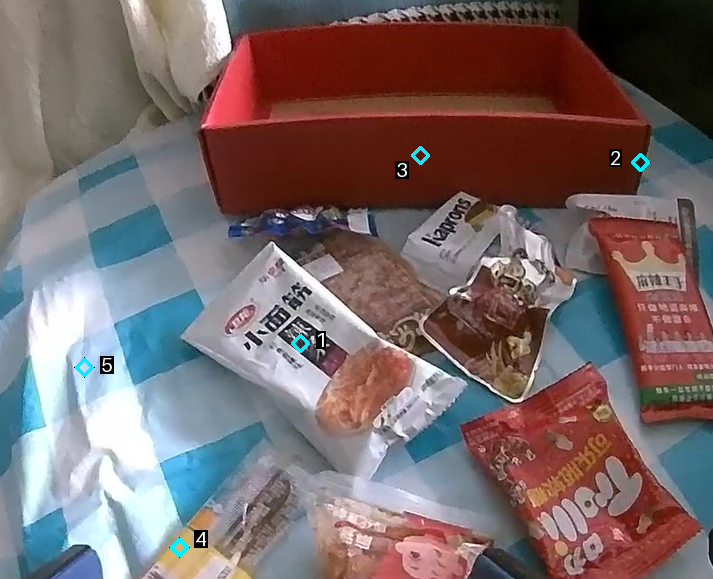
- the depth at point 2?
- about 377 mm
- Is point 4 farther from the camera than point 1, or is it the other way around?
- point 1
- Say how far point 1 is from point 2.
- about 257 mm
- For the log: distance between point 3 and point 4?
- about 267 mm
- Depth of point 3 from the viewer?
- about 382 mm
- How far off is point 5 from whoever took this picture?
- about 334 mm
